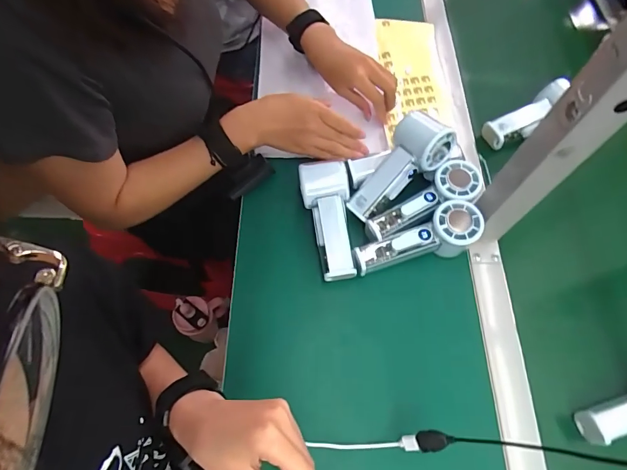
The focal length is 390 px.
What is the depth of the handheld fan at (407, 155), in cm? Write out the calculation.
Edges: (431, 117), (363, 222)
Actual size ~ 15.8 cm
Size in the image = sqrt((431 - 363)**2 + (222 - 117)**2) = 125 px
Distance = focal length * actual size / size in the image = 390 * 15.8 / 125 = 49.3 cm
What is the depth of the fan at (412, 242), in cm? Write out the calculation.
Edges: (360, 275), (480, 212)
Actual size ~ 15.9 cm
Size in the image = sqrt((480 - 360)**2 + (275 - 212)**2) = 136 px
Distance = focal length * actual size / size in the image = 390 * 15.9 / 136 = 45.6 cm
